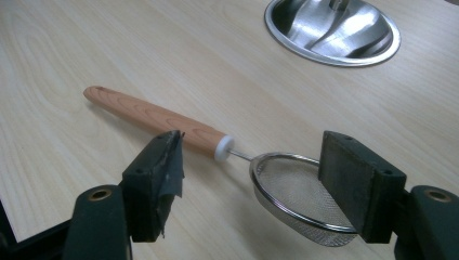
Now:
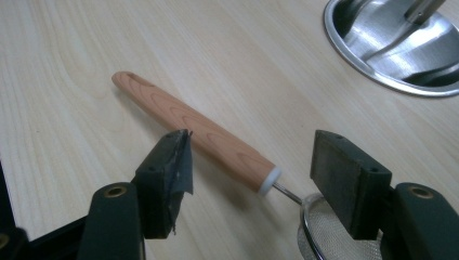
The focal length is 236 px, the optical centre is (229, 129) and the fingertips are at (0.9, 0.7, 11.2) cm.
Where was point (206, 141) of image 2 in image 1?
[166, 125]
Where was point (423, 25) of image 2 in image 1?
[347, 10]
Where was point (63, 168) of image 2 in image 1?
[49, 173]
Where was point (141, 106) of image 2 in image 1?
[111, 111]
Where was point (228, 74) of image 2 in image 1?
[186, 75]
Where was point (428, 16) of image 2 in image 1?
[347, 3]
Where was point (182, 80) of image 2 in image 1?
[146, 87]
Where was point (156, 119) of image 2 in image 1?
[126, 120]
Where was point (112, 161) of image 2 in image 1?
[91, 161]
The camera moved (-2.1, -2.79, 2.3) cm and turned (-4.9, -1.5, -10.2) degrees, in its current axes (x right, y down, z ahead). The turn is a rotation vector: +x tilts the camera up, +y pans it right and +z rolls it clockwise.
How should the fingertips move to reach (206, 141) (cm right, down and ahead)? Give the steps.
Same point in image 1: (166, 125)
Lens distortion: small
With the camera's turn undone = (166, 125) rotated by (4.9, 1.5, 10.2) degrees = (176, 94)
Parallax in y = 94 - 141 = -47 px
Pixels from centre = 94 - 129 = -35 px
Depth = (focal length * move down - pixels from centre * move ahead) / parallax = (236 * (-2.79) - (-35) * 2.3) / (-47) = (-658.44 - (-80.5)) / (-47) = -577.94 / (-47) = 12.3 cm
Right of the camera = (x - centre x) * depth / focal length = (206 - 229) * 12.3 / 236 = -1.2 cm
Down from the camera = (y - centre y) * depth / focal length = (141 - 129) * 12.3 / 236 = 0.6 cm
Offset = (right, down, depth) - fingertips = (-1.2, 0.6, 12.3) - (0.9, 0.7, 11.2) = (-2.1, -0.1, 1.1) cm
Would the fingertips close on that exact spot? maybe
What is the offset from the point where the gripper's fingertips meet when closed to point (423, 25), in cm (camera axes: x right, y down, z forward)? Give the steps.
Same point in image 1: (347, 10)
Lens distortion: small
With the camera's turn undone = (347, 10) rotated by (4.9, 1.5, 10.2) degrees = (383, 7)
Parallax in x = 383 - 423 = -40 px
Pixels from centre = 383 - 229 = 154 px
Depth = (focal length * move right - pixels from centre * move ahead) / parallax = (236 * (-2.1) - 154 * 2.3) / (-40) = (-495.6 - 354.2) / (-40) = -849.8 / (-40) = 21.2 cm
Right of the camera: about 17.7 cm
Down from the camera: about -9.5 cm
Offset = (right, down, depth) - fingertips = (17.7, -9.5, 21.2) - (0.9, 0.7, 11.2) = (16.8, -10.2, 10.0) cm
Would the fingertips close on that exact spot? no
